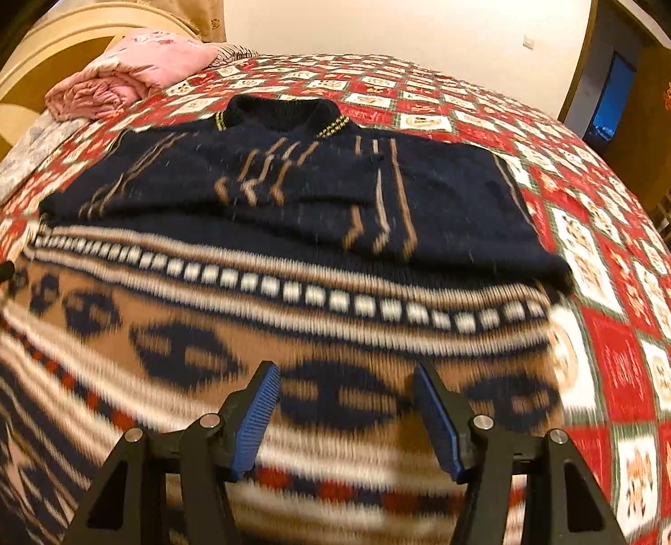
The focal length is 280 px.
Input: Check if the spot at pixel (454, 195) is closer to camera than the spot at pixel (219, 391). (yes/no)
Output: no
Input: depth of the spot at pixel (446, 333)
In cm, please. Round it.
Output: 13
Input: What depth would a depth sensor at the camera report for the spot at pixel (335, 507) (cm)? Round it.
Output: 8
Input: Does the spot at pixel (487, 95) lie beyond 32 cm of the camera? (yes/no)
Output: yes
Input: How far does the spot at pixel (208, 381) lie from the point of view of this shot (cm)? Round it.
Output: 11
